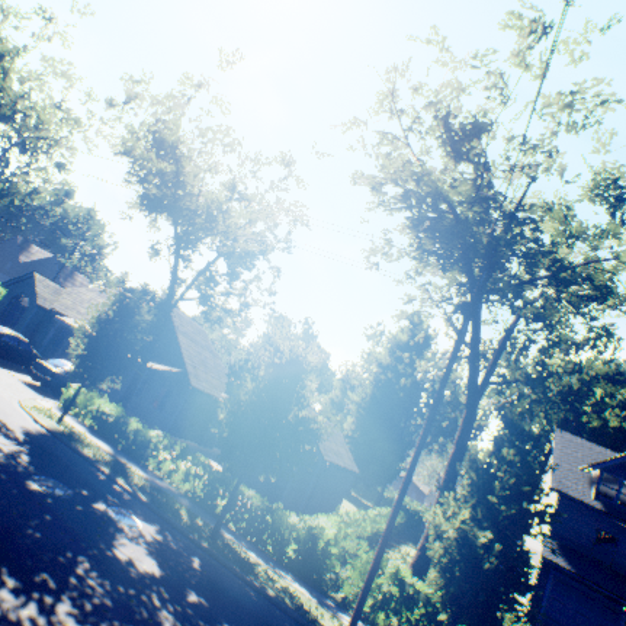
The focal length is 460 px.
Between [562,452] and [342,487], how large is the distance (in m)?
14.6

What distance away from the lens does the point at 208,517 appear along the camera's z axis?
58.1 ft

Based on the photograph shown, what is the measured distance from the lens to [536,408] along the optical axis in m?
22.5

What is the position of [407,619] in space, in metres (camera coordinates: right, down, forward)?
(2.81, 9.27, 16.03)

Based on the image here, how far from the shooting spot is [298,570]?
683 inches

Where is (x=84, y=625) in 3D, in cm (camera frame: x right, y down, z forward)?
(-378, 503, 813)

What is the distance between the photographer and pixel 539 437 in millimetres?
72178

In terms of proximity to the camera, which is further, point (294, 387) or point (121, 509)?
point (294, 387)

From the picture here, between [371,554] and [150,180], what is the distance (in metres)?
18.9

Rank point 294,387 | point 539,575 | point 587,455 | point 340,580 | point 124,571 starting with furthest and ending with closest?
point 587,455, point 539,575, point 340,580, point 294,387, point 124,571

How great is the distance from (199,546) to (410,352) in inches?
2026

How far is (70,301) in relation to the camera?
38.4 metres

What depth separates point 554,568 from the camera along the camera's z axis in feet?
92.4

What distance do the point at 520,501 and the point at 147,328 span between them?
1507 centimetres

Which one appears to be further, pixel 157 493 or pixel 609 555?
pixel 609 555

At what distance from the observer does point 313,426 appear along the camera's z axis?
16813 mm

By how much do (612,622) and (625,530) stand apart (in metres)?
4.39

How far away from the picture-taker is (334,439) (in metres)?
34.3

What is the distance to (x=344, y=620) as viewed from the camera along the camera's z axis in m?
15.3

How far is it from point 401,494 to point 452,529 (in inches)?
60.1

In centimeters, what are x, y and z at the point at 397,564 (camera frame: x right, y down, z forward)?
(268, 810, 1686)

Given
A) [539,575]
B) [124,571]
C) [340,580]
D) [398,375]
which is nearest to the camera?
[124,571]

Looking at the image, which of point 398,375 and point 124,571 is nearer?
point 124,571
